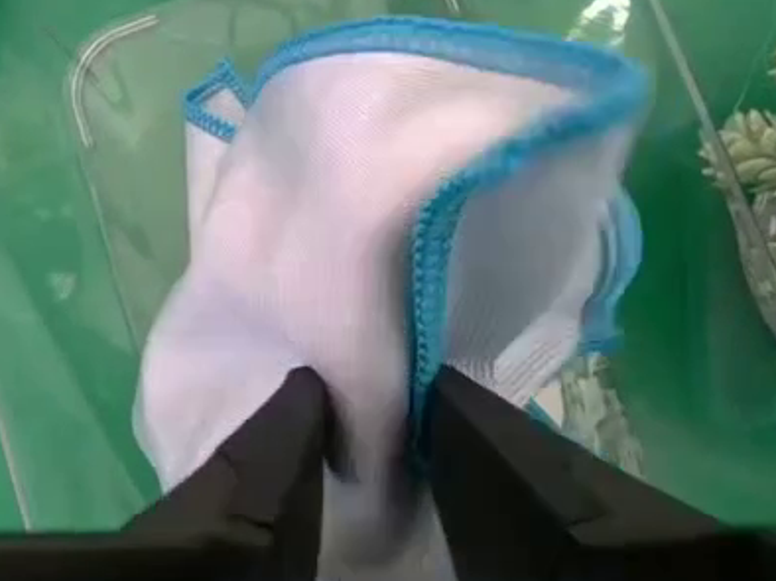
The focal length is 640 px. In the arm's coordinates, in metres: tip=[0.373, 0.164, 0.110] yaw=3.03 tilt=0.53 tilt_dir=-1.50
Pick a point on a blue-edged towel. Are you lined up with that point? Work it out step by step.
Blue-edged towel: at (367, 243)
Where the gripper would land: (371, 411)
Gap right in the picture: about 0.000 m
Gap up in the picture: about 0.027 m
Picture right, in the arm's axes = (cos(yaw), sin(yaw)) = (cos(3.03), sin(3.03)) = (-0.994, 0.111)
Picture up, in the arm's axes = (-sin(yaw), cos(yaw)) = (-0.111, -0.994)
Move = gap right * picture right + gap up * picture up = 0.000 * (-0.994, 0.111) + 0.027 * (-0.111, -0.994) = (-0.003, -0.027) m
Goal = tip + move = (0.373, 0.164) + (-0.003, -0.027) = (0.370, 0.137) m
Distance to move = sqrt((-0.003)^2 + (-0.027)^2) = 0.027 m
Lined up (within 0.02 m)? 0.027 >= 0.02, so no
